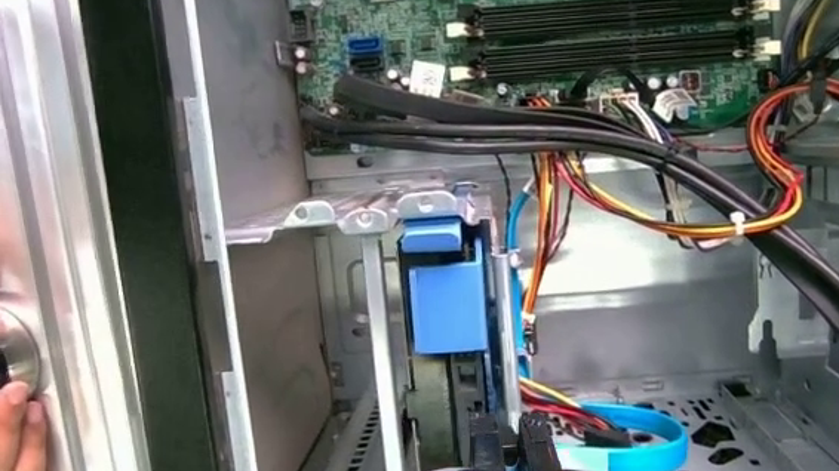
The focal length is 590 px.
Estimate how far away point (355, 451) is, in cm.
26.7
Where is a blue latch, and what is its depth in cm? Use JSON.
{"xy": [446, 292], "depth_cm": 17.0}
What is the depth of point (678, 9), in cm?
29.1
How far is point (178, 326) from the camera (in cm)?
15.6
